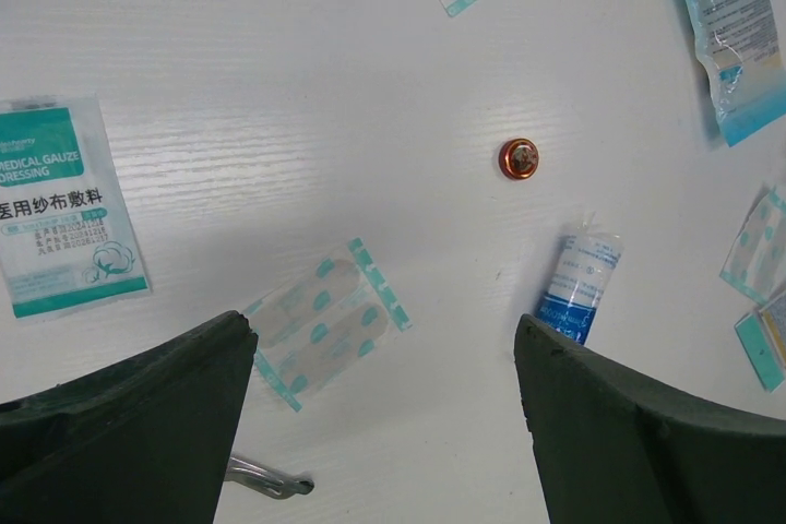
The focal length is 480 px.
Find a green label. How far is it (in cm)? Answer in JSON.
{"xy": [31, 141], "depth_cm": 21.7}
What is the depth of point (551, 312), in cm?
30.4
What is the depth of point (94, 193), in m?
0.228
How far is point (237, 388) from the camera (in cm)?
13.4
